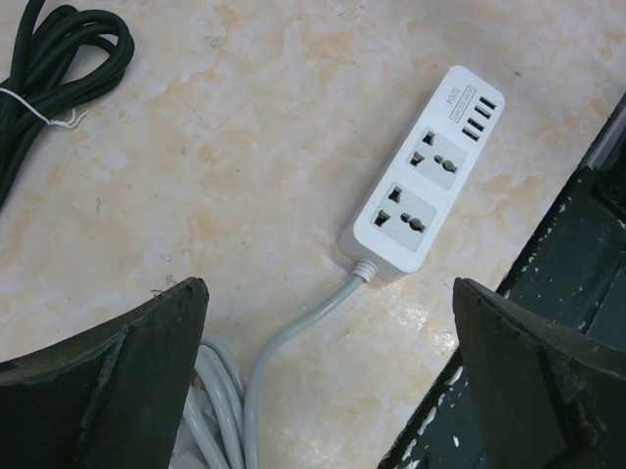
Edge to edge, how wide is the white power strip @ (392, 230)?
Close to 48 millimetres.

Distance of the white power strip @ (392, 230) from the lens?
It's 257 millimetres away.

